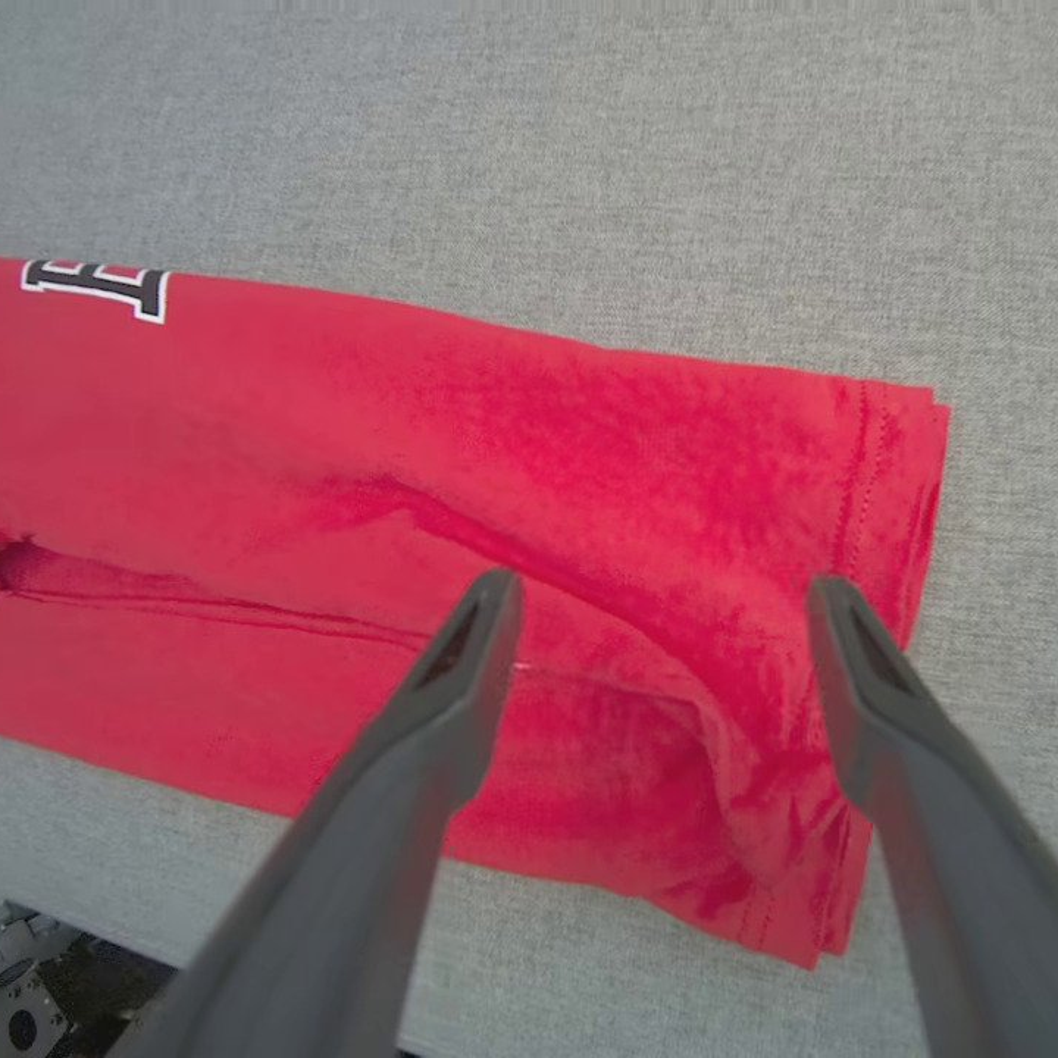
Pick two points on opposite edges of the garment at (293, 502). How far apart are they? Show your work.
True span ≈ 15.4 cm
Opposite edges: (243, 803), (328, 293)
Span in the image = sqrt((328 - 243)^2 + (803 - 293)^2) = 517 px
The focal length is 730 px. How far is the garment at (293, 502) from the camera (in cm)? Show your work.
Distance = focal length * true span / span in the image = 730 * 15.4 / 517 = 21.7 cm
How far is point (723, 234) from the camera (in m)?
0.203
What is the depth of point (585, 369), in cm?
19.5
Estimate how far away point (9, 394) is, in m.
0.234
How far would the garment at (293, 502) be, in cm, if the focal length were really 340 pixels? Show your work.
Distance = focal length * true span / span in the image = 340 * 15.4 / 517 = 10.1 cm
